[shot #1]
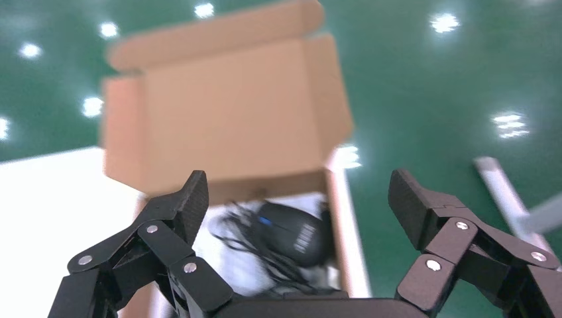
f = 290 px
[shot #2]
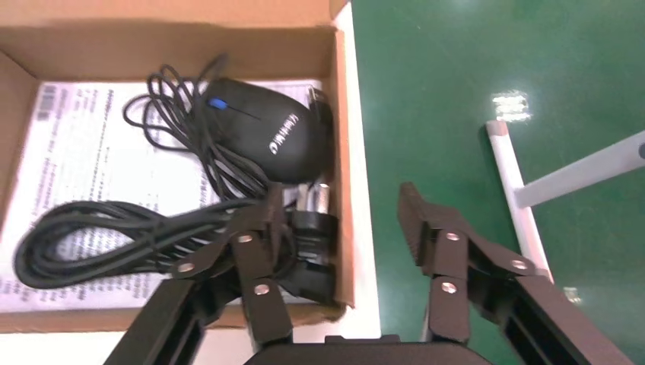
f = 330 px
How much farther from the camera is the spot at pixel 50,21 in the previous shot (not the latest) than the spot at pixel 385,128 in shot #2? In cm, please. 74 centimetres
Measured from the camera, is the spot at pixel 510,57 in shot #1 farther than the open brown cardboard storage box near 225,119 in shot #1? Yes
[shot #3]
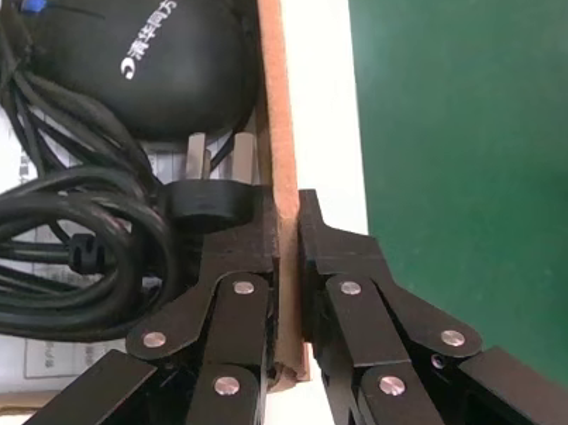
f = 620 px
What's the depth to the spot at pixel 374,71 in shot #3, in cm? 98 centimetres
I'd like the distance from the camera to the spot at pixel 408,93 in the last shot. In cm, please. 98 centimetres
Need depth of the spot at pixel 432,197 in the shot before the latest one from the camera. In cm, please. 94 centimetres
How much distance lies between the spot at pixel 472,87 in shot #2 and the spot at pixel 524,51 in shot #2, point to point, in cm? 23 centimetres
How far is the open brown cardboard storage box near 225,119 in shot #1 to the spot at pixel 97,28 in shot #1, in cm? 173 centimetres
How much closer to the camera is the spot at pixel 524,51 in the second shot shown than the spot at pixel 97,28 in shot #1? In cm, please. 55 centimetres
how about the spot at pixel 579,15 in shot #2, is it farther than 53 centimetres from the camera Yes
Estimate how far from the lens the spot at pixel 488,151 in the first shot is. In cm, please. 101 centimetres
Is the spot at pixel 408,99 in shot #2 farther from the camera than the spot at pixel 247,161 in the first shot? Yes
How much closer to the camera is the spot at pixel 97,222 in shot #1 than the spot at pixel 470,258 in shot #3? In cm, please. 49 centimetres
